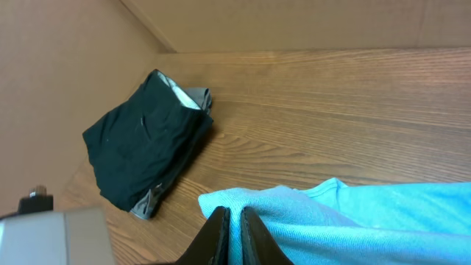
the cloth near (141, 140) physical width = 10.4 inches.
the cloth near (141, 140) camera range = 19.7 inches.
